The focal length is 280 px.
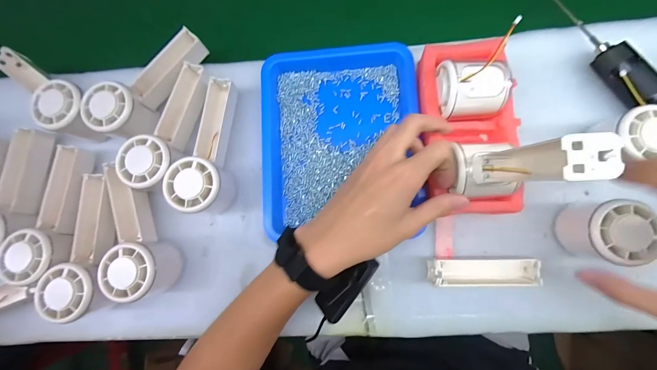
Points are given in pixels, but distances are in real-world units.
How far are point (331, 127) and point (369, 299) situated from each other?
202mm

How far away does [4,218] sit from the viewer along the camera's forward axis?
0.299 meters

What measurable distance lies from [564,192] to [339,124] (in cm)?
26.2

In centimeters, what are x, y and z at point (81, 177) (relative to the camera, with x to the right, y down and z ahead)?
(-27.8, -0.9, 32.0)

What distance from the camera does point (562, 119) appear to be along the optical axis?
0.327 meters

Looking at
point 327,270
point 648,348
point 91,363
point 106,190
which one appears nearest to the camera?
point 327,270

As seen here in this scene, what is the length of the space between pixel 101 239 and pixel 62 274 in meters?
0.045

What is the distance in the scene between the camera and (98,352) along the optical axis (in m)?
0.828

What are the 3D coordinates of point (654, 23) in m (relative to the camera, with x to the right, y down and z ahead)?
(0.384, -0.190, 0.335)

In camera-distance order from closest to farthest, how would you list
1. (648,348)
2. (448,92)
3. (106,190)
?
(448,92), (106,190), (648,348)

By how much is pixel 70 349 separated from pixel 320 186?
0.894 m

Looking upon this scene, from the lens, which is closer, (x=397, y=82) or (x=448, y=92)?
(x=448, y=92)

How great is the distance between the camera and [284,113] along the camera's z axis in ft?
1.132

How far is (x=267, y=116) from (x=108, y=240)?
0.754ft

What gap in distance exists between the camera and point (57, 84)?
309mm

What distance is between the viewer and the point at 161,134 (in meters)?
0.324

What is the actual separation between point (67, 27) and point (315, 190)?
1.680 feet

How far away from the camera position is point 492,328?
0.302 meters

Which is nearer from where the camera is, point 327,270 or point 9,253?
point 327,270

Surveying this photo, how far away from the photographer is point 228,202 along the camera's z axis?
0.341 metres

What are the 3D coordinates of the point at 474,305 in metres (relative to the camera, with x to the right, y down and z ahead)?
(0.155, 0.128, 0.303)

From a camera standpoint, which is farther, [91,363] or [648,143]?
[91,363]

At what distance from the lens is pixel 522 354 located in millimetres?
462
